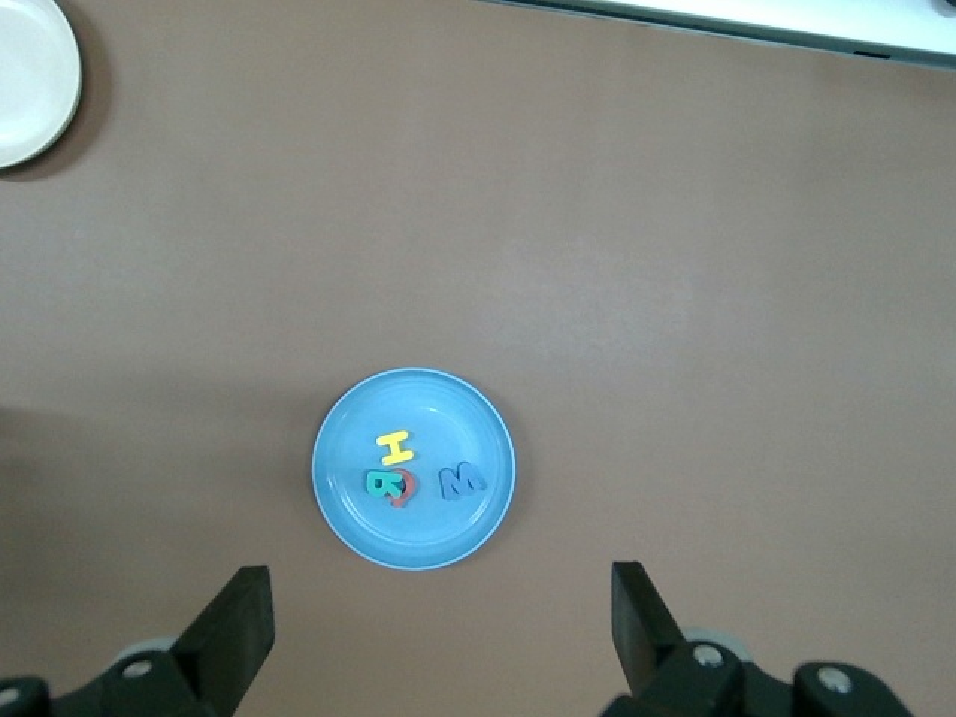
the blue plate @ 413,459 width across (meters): 0.196
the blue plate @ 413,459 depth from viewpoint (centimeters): 57.6
